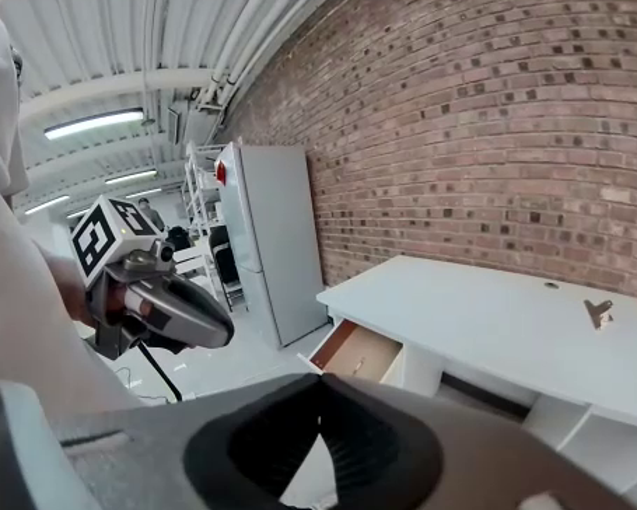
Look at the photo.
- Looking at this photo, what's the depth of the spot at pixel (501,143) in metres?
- About 0.64 meters.
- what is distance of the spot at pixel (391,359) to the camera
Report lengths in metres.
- About 0.70 meters.
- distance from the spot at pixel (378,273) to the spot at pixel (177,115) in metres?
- About 3.29 meters.
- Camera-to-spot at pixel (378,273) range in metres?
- About 0.93 meters.
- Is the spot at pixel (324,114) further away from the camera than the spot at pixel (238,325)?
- Nope.
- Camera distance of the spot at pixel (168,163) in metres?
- About 4.54 meters.
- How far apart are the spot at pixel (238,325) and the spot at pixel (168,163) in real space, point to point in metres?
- About 4.95 meters.
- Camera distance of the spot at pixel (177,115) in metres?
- About 2.32 meters.
